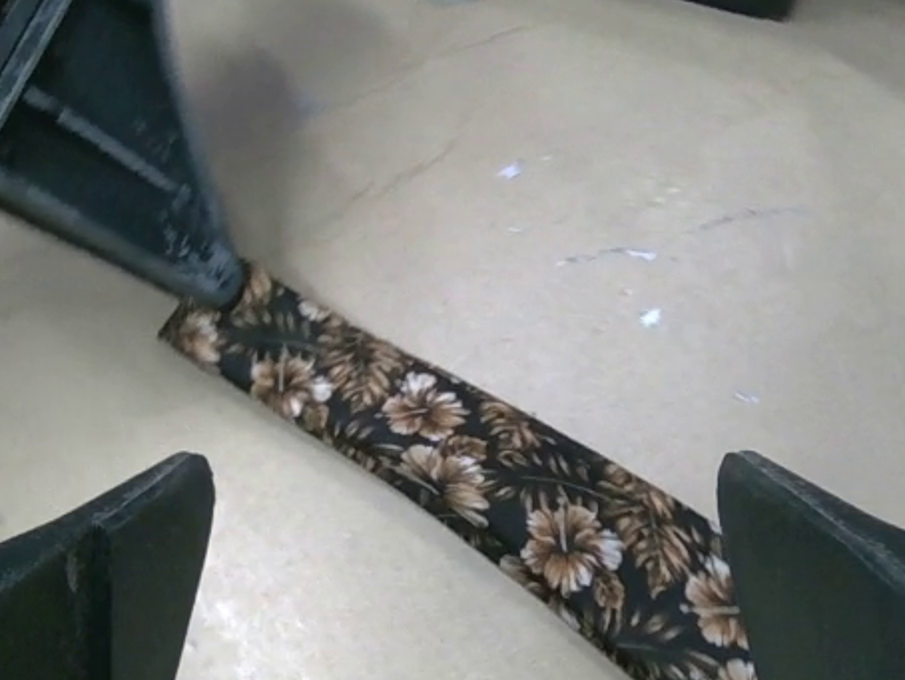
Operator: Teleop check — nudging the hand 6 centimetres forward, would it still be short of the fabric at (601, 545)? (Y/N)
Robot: N
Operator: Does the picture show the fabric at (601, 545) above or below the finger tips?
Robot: Below
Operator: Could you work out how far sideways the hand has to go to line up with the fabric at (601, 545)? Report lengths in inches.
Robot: Right: 1.4 inches
